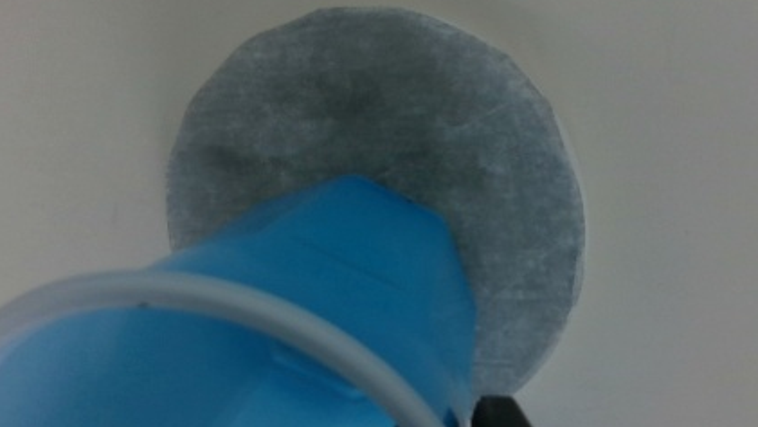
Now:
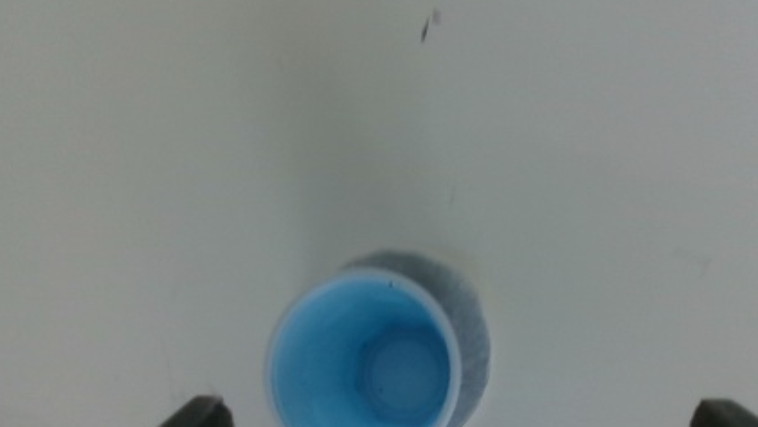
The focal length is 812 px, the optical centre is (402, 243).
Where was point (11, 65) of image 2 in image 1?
out of view
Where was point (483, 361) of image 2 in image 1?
[555, 226]
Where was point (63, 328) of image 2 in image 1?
out of view
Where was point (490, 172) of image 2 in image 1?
out of view
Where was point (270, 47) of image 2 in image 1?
out of view
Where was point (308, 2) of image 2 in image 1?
out of view
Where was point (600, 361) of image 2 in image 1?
out of view
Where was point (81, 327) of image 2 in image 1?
out of view
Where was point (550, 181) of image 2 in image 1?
out of view
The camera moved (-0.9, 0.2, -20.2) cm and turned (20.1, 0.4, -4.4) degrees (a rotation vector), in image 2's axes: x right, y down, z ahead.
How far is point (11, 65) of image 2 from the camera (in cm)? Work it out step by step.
Match in image 1: out of view, so can't triangulate
Depth ≈ 42.3 cm
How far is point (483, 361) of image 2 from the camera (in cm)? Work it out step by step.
Match in image 1: (555, 226)
Lens distortion: small
Corrected for the turn = (555, 226) rotated by (-20.1, -0.4, 4.4) degrees = (547, 533)
Shift in y = 533 − 361 = 172 px
Pixels from centre = 533 − 243 = 290 px
Depth = (focal length × move down − pixels from centre × move ahead) / shift = (812 × 0.2 − 290 × (-20.2)) / 172 = (162.4 − (-5858)) / 172 = 6020.4 / 172 = 35.0 cm
